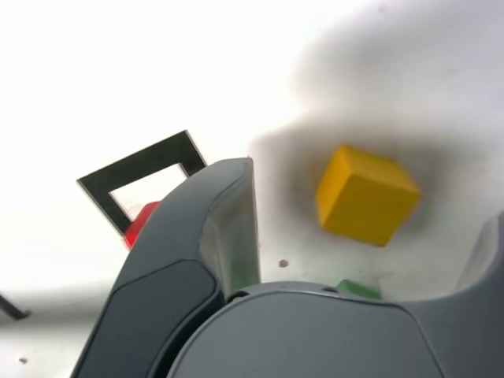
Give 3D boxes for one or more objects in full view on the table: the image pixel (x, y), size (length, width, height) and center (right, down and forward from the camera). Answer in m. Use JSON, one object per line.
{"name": "yellow cube", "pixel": [361, 195], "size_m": [0.042, 0.040, 0.041], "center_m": [0.065, 0.001, 0.185]}

